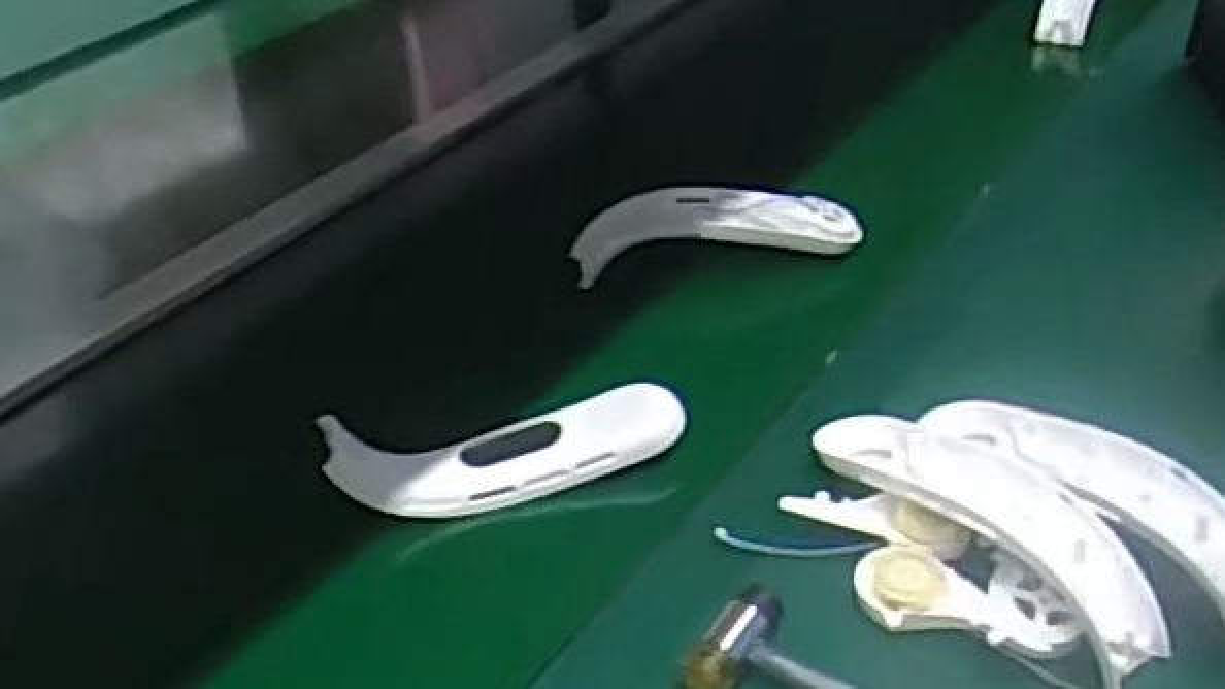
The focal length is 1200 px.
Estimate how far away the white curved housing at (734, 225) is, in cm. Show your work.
Opposite edges: (569, 254), (856, 216)
Physical span ≈ 19.9 cm
Apparent span = √((856 - 569)² + (254 - 216)²) = 290 px
Depth = focal length × physical span / apparent span = 1200 × 19.9 / 290 = 82.3 cm
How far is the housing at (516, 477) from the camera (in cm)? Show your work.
Opposite edges: (322, 473), (681, 437)
Physical span ≈ 19.7 cm
Apparent span = √((681 - 322)² + (473 - 437)²) = 361 px
Depth = focal length × physical span / apparent span = 1200 × 19.7 / 361 = 65.5 cm
